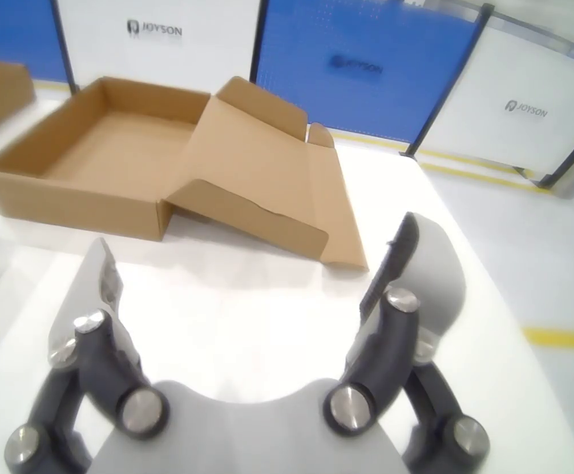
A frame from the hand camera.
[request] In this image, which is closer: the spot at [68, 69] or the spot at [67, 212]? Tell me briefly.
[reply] I'd say the spot at [67, 212].
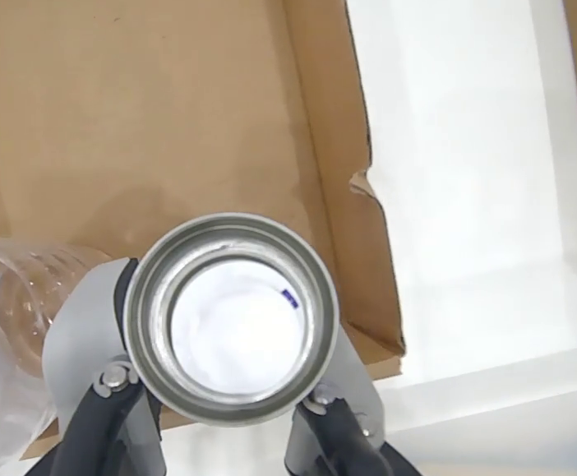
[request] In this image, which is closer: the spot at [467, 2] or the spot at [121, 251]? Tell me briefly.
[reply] I'd say the spot at [121, 251].
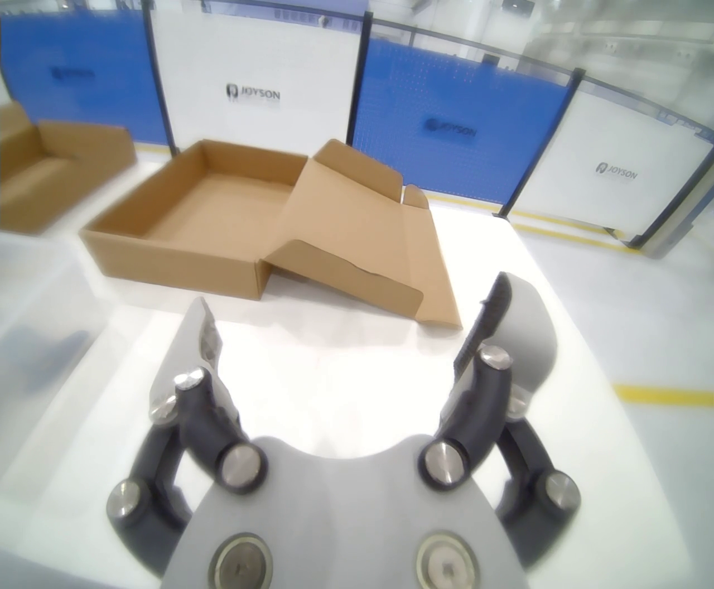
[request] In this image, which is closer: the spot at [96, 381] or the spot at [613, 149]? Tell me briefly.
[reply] I'd say the spot at [96, 381].
